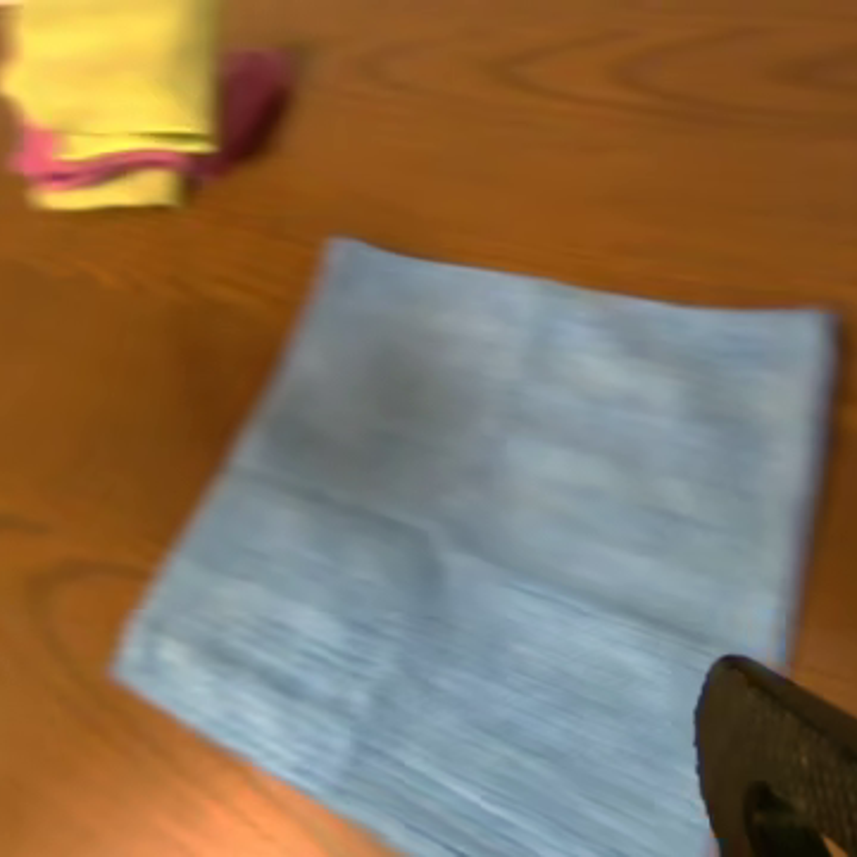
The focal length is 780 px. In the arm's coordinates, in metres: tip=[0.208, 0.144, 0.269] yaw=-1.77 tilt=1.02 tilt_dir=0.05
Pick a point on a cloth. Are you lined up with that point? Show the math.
Cloth: pixel (489, 546)
Spot straight below the gripper: (571, 838)
Error right in the image ≈ -0.021 m
Error up in the image ≈ 0.128 m
Image right, in the arm's axes = (cos(yaw), sin(yaw)) = (cos(-1.77), sin(-1.77)) = (-0.198, -0.980)
Image up, in the arm's axes = (-sin(yaw), cos(yaw)) = (0.980, -0.198)
Move = error right · image right + error up · image up = -0.021 · (-0.198, -0.980) + 0.128 · (0.980, -0.198) = (0.130, -0.005) m
Target = tip + move = (0.208, 0.144) + (0.130, -0.005) = (0.338, 0.139) m
Distance to move = √(0.130² + (-0.005)²) = 0.130 m
Lined up (within 0.02 m)? 0.130 ≥ 0.02, so no
